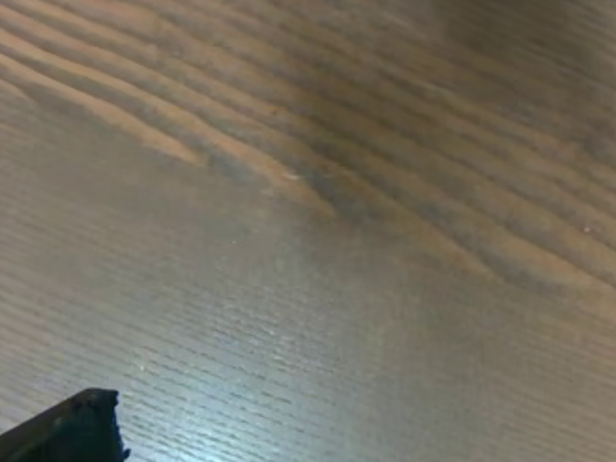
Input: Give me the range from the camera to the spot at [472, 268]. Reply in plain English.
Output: Seen from the camera, the spot at [472, 268] lies at a depth of 26.0 cm.
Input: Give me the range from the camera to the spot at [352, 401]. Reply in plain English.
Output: Seen from the camera, the spot at [352, 401] lies at a depth of 25.9 cm.
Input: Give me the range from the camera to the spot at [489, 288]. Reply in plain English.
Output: Seen from the camera, the spot at [489, 288] lies at a depth of 25.9 cm.
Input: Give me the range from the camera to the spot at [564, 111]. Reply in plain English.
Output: Seen from the camera, the spot at [564, 111] lies at a depth of 26.2 cm.
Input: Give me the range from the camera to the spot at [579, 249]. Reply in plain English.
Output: Seen from the camera, the spot at [579, 249] lies at a depth of 25.9 cm.
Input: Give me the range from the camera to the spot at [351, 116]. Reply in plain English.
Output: Seen from the camera, the spot at [351, 116] lies at a depth of 26.5 cm.
